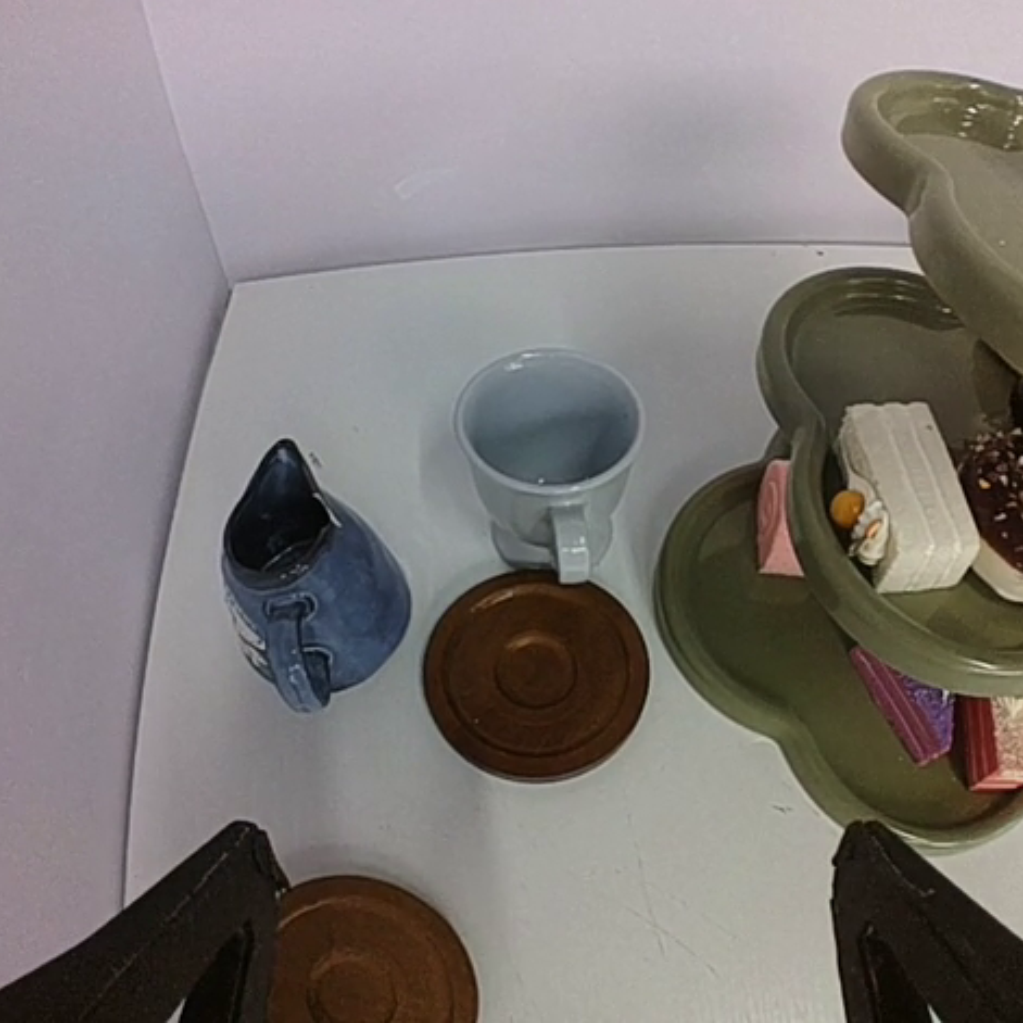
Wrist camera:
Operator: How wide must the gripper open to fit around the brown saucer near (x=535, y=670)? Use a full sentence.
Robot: For the brown saucer near (x=535, y=670), the width is 4.2 inches.
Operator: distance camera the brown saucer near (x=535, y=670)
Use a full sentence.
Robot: Seen from the camera, the brown saucer near (x=535, y=670) lies at a depth of 13.9 inches.
